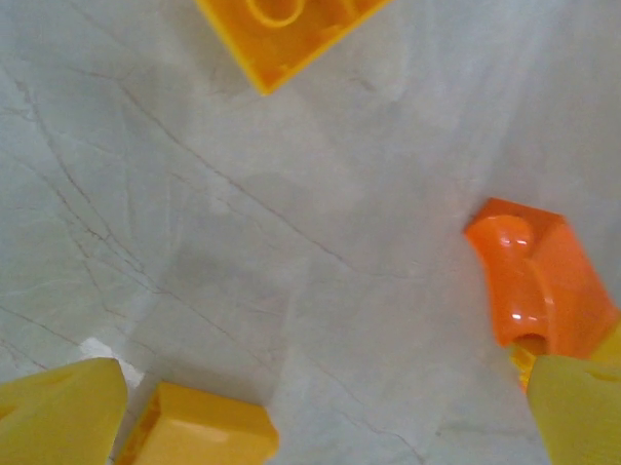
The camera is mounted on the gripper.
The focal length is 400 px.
> To touch the orange curved lego at (546, 291), would the camera have to travel farther than the larger yellow lego at (277, 24) is from it?
yes
> Which edge of the image, right or left, should be trimmed inward to remove the larger yellow lego at (277, 24) while keeping the orange curved lego at (546, 291)?
left
> Switching sharp focus from the orange curved lego at (546, 291) to the larger yellow lego at (277, 24), should the focus distance move nearer or farther?
nearer
> To crop this photo so the larger yellow lego at (277, 24) is cut out but the orange curved lego at (546, 291) stays in, which side should be trimmed: right or left?
left
